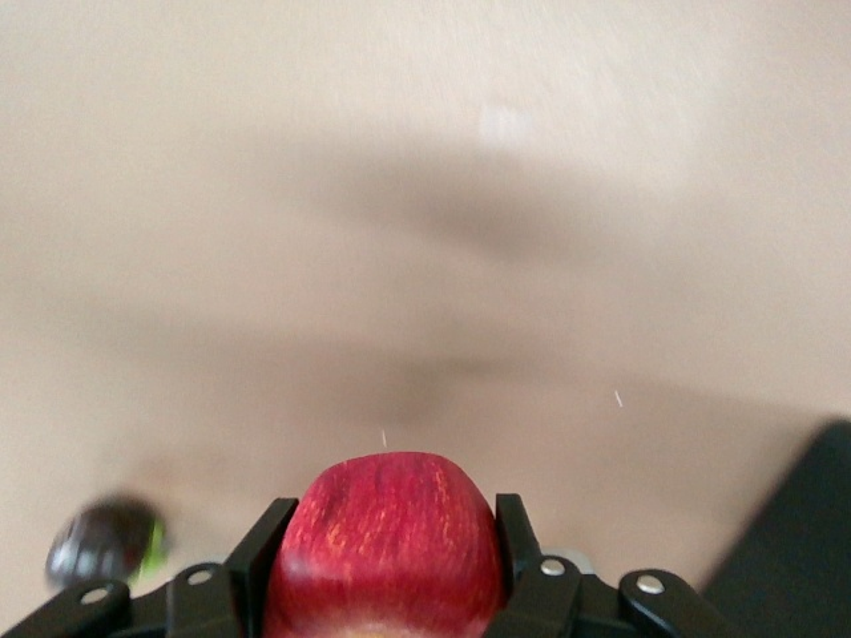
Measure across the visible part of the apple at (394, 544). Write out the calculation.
Physical span ≈ 5.5 cm
Opposite edges: (281, 544), (497, 544)
Apparent span = 497 - 281 = 216 px
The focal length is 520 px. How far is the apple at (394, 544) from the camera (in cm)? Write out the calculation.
Distance from the camera = focal length · physical span / apparent span = 520 · 5.5 / 216 = 13.2 cm
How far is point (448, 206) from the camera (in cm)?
27.2
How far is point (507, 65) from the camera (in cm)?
24.4
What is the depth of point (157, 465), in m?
0.365
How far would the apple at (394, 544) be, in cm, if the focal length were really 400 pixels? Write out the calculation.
Distance from the camera = focal length · physical span / apparent span = 400 · 5.5 / 216 = 10.2 cm
